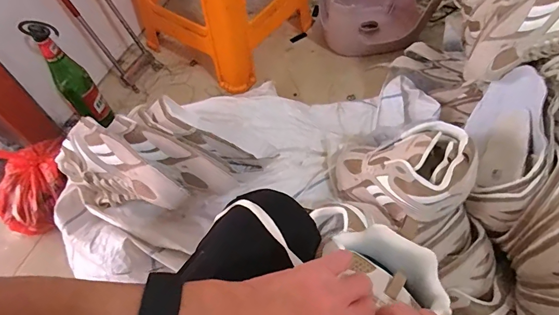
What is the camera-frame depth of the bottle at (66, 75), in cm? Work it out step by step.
Opposite edges: (27, 25), (108, 126)
True size across the view ≈ 27.7 cm
Apparent size = √((108 − 27)² + (126 − 25)²) = 129 px
Focal length ≈ 370 px
Depth = focal length × true size / apparent size = 370 × 27.7 / 129 = 79.4 cm
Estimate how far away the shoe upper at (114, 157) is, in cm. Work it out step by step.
Opposite edges: (56, 159), (188, 195)
True size across the view ≈ 23.0 cm
Apparent size = √((188 − 56)² + (195 − 159)²) = 137 px
Depth = focal length × true size / apparent size = 370 × 23.0 / 137 = 62.1 cm
